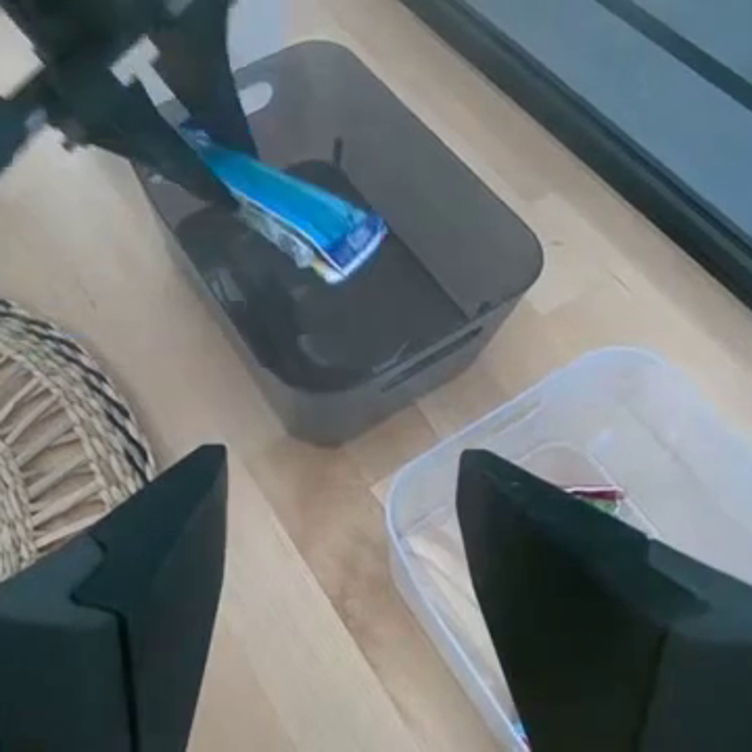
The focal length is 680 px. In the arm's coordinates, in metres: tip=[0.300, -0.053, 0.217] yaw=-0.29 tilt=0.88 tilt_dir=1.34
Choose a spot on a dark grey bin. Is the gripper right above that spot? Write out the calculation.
Dark grey bin: pixel (416, 293)
Going straight down, the gripper lands at: (338, 664)
Offset right in the picture: about 0.054 m
Offset up in the picture: about 0.199 m
Picture right, in the arm's axes = (cos(yaw), sin(yaw)) = (cos(-0.29), sin(-0.29)) = (0.958, -0.286)
Picture up, in the arm's axes = (-sin(yaw), cos(yaw)) = (0.286, 0.958)
Move = offset right * picture right + offset up * picture up = 0.054 * (0.958, -0.286) + 0.199 * (0.286, 0.958) = (0.109, 0.175) m
Target = tip + move = (0.300, -0.053) + (0.109, 0.175) = (0.409, 0.122) m
Distance to move = sqrt(0.109^2 + 0.175^2) = 0.206 m
Lined up (within 0.02 m)? 0.206 >= 0.02, so no
